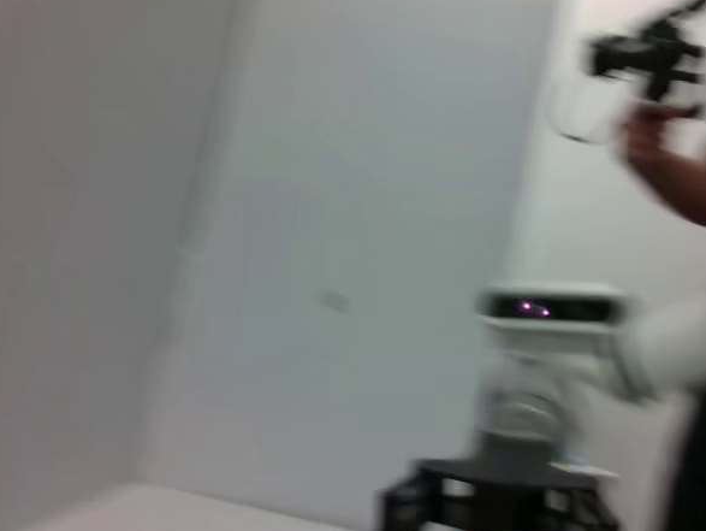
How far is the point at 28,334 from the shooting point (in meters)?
0.662

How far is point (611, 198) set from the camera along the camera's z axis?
1834mm

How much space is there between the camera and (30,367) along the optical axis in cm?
67.5

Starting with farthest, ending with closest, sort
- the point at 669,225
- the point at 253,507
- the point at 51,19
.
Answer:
the point at 669,225, the point at 253,507, the point at 51,19

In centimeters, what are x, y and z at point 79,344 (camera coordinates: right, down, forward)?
(-27.7, 8.1, 74.8)

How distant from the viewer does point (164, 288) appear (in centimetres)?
90.3

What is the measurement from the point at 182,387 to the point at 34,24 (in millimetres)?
490

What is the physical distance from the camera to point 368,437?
2.930 ft

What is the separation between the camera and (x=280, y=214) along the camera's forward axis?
0.936 m

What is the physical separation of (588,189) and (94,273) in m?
1.403

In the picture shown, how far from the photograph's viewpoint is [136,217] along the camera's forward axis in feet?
2.655

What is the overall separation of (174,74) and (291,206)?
0.698 feet

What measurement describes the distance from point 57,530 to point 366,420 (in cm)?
35.6

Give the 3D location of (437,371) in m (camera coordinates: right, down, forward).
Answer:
(0.102, 0.128, 0.886)

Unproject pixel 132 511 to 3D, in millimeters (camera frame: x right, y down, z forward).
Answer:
(-244, 273, 822)

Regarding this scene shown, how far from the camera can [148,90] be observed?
0.787 m

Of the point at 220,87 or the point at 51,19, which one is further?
the point at 220,87

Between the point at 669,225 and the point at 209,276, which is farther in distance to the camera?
the point at 669,225

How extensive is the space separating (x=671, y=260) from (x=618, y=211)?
0.171m

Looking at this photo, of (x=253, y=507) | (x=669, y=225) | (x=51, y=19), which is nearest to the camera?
(x=51, y=19)

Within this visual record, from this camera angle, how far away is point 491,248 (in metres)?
0.886

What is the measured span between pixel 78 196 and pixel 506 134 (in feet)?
1.625

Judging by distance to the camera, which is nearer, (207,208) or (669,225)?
(207,208)
